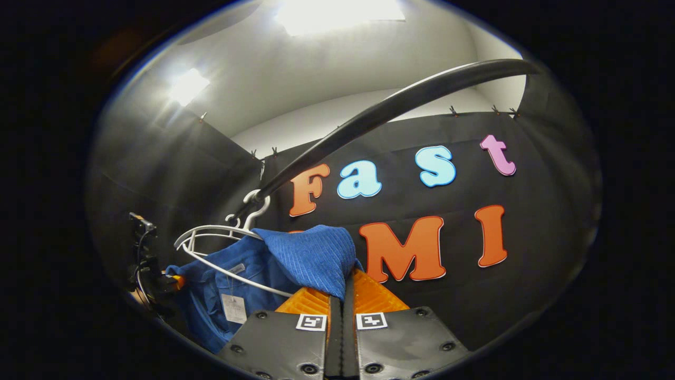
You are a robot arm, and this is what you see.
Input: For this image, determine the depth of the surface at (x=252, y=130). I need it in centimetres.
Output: roughly 201.6 centimetres
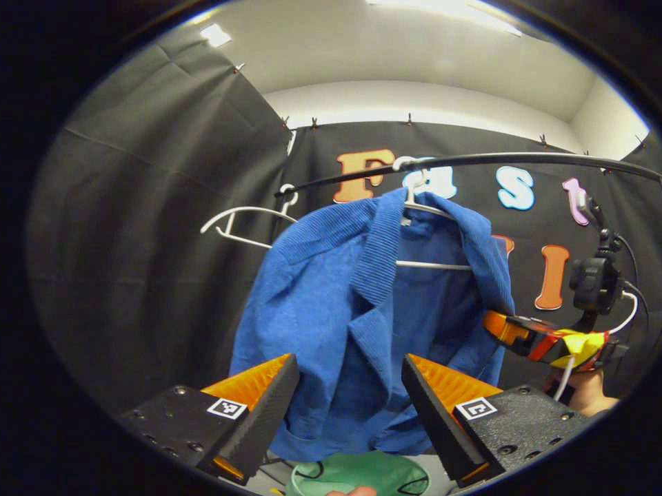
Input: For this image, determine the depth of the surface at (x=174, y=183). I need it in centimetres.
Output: roughly 56.8 centimetres
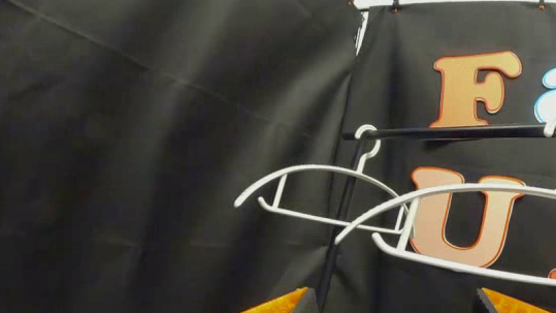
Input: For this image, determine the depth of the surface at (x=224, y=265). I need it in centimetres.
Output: roughly 49.9 centimetres
